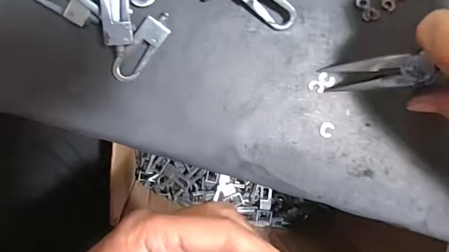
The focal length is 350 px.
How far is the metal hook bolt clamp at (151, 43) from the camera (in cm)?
19.1
